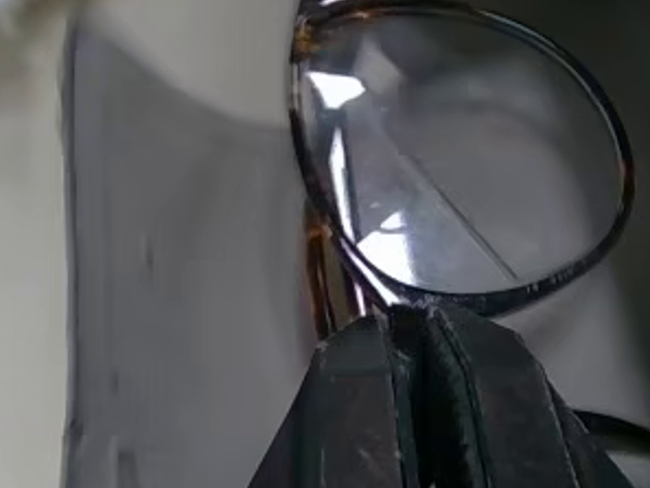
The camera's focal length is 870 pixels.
Operator: how much further back is the spot at <476, 134> compared to the spot at <486, 460>
Robot: 2.8 inches.
Operator: Taking depth into account, what's the distance between the spot at <390, 451> and the spot at <486, 460>?
Robot: 0.3 inches.
Operator: Check: the spot at <587, 364> nearer than 4 inches to camera? Return a boolean.
Robot: False
Operator: Where along the depth axis is the spot at <390, 451>, counting from the camera?
Robot: 2.6 inches.
